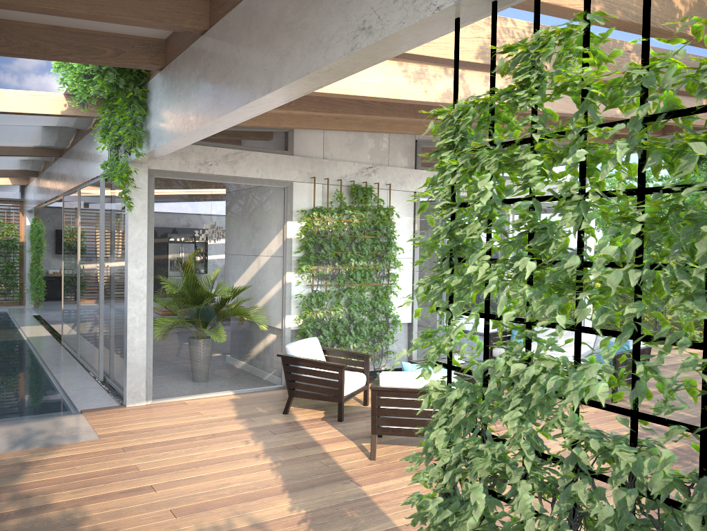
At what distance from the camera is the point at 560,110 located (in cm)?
718

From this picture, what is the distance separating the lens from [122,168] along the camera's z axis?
6.36m

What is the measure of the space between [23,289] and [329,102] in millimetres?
15062

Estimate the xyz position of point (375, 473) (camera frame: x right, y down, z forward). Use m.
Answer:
(0.18, 1.67, 4.91)

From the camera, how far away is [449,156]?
2334mm

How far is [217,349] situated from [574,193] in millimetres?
6114

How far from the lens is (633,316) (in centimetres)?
173

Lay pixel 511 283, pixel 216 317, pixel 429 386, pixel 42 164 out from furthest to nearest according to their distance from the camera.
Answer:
pixel 42 164 → pixel 216 317 → pixel 429 386 → pixel 511 283

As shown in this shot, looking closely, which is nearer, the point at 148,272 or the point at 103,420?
the point at 103,420

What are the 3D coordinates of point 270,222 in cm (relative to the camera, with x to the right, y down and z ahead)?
(-105, -54, 773)

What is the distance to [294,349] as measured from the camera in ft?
21.8

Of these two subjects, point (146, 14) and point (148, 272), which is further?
point (148, 272)

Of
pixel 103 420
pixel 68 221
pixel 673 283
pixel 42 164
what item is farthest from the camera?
pixel 42 164

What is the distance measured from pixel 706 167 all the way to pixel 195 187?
15.1 m

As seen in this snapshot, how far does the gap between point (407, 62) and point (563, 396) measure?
15.3 feet

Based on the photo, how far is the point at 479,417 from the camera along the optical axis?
2.26 meters

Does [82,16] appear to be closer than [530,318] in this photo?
No

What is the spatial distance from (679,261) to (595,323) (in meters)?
0.32

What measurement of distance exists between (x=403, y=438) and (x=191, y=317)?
2935 mm

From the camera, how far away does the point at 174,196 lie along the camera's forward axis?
7.07 metres

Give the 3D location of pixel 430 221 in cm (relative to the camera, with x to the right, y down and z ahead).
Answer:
(32, -18, 251)

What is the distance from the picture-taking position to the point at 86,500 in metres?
4.29

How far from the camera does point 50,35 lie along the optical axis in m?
5.08
